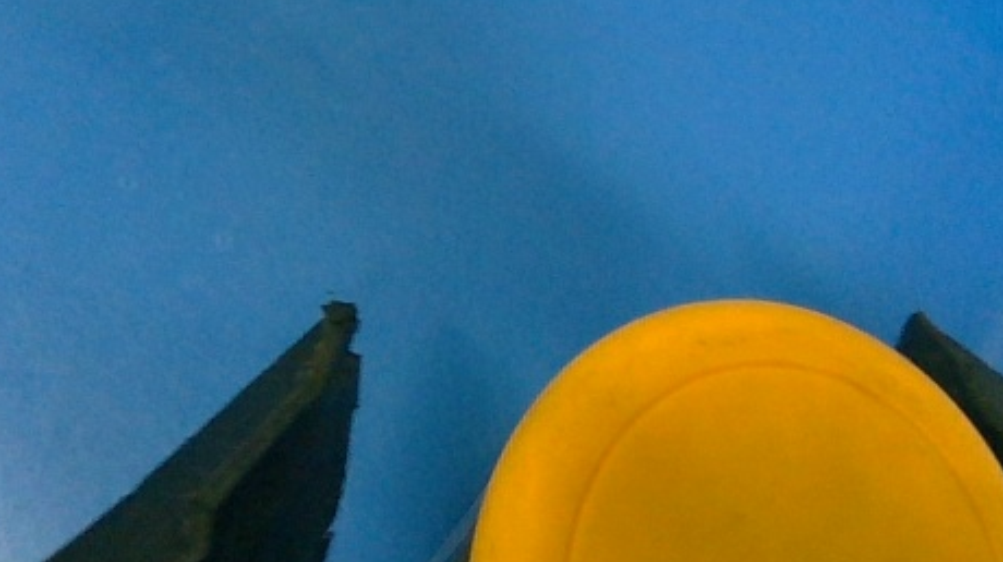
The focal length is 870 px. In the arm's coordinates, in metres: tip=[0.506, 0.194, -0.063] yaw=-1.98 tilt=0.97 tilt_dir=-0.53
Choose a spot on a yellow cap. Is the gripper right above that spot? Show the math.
Yellow cap: pixel (770, 482)
Spot straight below the gripper: (620, 349)
Offset right in the picture ~ 0.004 m
Offset up in the picture ~ -0.017 m
Picture right, in the arm's axes = (cos(yaw), sin(yaw)) = (cos(-1.98), sin(-1.98)) = (-0.398, -0.917)
Picture up, in the arm's axes = (-sin(yaw), cos(yaw)) = (0.917, -0.398)
Move = offset right * picture right + offset up * picture up = 0.004 * (-0.398, -0.917) + (-0.017) * (0.917, -0.398) = (-0.017, 0.003) m
Target = tip + move = (0.506, 0.194) + (-0.017, 0.003) = (0.489, 0.197) m
Length of the move = sqrt((-0.017)**2 + 0.003**2) = 0.017 m
Lined up (within 0.02 m)? 0.017 < 0.02, so yes
